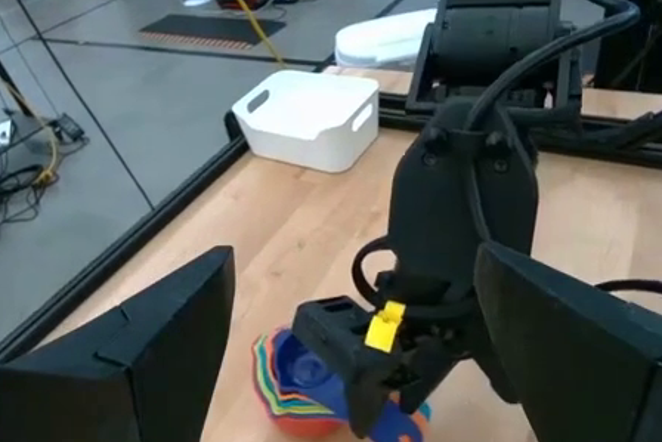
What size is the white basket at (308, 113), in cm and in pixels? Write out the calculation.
True size ~ 21.5 cm
Edges: (235, 114), (377, 127)
Size in the image = sqrt((377 - 235)**2 + (127 - 114)**2) = 143 px
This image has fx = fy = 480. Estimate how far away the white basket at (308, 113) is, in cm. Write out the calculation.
Distance from the camera = focal length * true size / size in the image = 480 * 21.5 / 143 = 72.2 cm
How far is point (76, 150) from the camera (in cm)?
272.5
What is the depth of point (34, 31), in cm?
423.9
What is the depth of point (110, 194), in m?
2.306
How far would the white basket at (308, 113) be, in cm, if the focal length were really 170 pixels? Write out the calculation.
Distance from the camera = focal length * true size / size in the image = 170 * 21.5 / 143 = 25.6 cm
